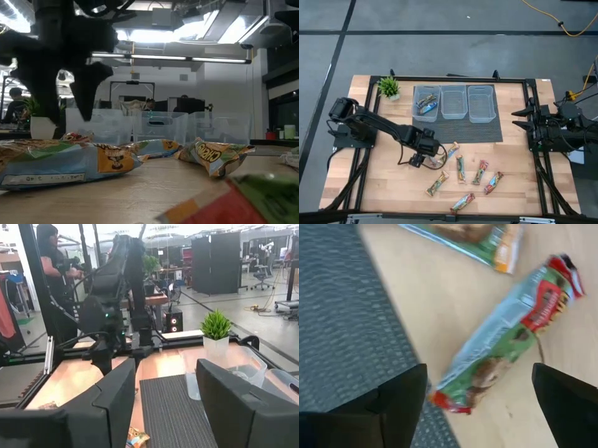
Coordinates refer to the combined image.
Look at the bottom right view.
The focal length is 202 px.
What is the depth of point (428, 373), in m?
0.091
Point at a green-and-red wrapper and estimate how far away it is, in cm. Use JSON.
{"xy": [506, 345], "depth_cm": 13.0}
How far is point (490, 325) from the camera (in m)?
0.139
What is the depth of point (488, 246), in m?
0.142
